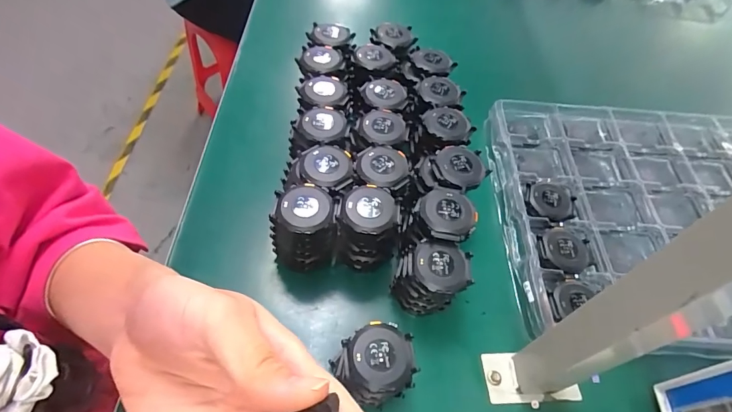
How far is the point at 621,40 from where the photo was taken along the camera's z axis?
845 mm

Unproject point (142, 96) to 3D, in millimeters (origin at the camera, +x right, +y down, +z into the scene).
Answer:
(-937, -456, 1674)

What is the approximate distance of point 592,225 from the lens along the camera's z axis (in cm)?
41.7

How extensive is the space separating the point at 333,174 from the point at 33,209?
0.699ft

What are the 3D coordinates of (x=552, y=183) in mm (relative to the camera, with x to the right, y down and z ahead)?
(209, -25, 447)

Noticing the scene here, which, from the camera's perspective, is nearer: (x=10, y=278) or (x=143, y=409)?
(x=143, y=409)

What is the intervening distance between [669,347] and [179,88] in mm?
1628

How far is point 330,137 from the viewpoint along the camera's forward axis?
0.379 metres

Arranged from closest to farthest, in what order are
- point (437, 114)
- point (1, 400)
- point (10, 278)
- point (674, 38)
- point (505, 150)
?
point (1, 400) → point (10, 278) → point (437, 114) → point (505, 150) → point (674, 38)

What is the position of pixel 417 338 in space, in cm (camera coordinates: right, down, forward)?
(4.7, 11.9, 36.0)

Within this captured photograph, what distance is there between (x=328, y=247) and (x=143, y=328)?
0.206 m

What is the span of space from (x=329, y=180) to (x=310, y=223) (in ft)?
0.160

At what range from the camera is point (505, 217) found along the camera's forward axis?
0.427 metres

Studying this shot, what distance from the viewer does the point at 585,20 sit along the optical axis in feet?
2.643

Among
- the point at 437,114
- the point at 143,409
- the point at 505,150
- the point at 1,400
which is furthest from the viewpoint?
the point at 505,150

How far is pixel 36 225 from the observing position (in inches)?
10.34

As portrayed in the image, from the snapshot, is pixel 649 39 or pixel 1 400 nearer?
pixel 1 400

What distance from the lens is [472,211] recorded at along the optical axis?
35.1 cm

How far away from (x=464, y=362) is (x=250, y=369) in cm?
25.1

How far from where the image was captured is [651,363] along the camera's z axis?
13.74 inches

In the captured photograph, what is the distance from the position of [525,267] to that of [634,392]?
0.132 meters

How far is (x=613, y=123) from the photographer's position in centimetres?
52.4

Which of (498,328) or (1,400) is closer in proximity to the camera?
(1,400)
